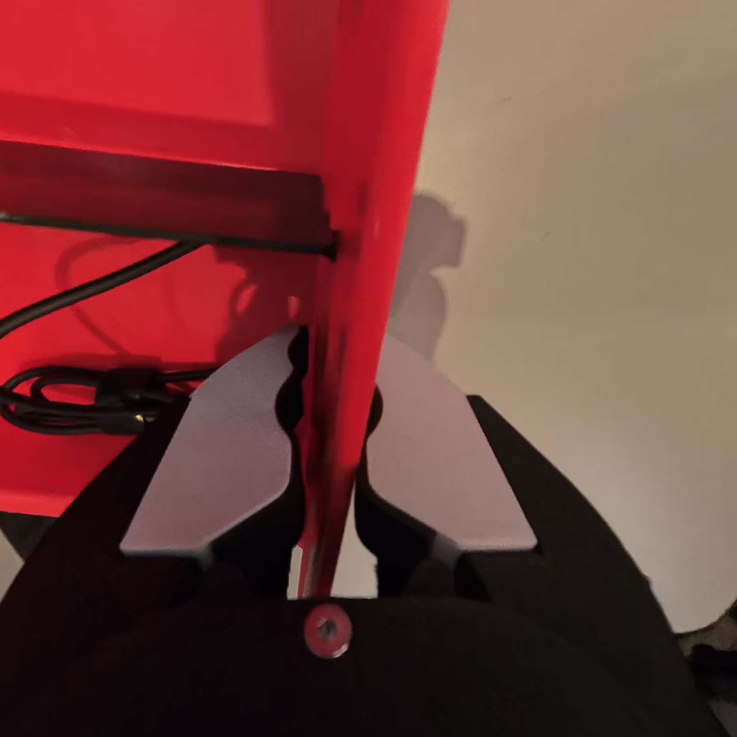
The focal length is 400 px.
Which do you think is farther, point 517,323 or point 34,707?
point 517,323

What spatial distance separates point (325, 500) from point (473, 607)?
0.152ft

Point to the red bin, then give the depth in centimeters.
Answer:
(65, 33), 11.1 centimeters

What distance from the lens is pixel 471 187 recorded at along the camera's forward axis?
14.6cm

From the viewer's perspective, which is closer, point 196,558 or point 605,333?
point 196,558

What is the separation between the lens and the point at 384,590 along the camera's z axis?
0.274 m

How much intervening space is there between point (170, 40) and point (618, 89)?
141mm

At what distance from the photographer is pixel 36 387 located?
0.175 metres

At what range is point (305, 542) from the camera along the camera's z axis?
0.479 feet

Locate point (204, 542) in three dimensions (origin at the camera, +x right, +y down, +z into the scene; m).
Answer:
(-0.027, 0.028, 0.063)

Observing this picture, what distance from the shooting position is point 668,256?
162mm

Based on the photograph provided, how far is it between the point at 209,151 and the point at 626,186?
147 mm

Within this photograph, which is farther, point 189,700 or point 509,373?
point 509,373

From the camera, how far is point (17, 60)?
0.373 feet

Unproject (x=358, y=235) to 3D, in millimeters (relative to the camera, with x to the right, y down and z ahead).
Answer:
(-2, -22, 66)

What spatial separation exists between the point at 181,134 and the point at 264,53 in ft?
0.124

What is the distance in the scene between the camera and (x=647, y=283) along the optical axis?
16.9 cm

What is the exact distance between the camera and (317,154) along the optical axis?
0.436 ft
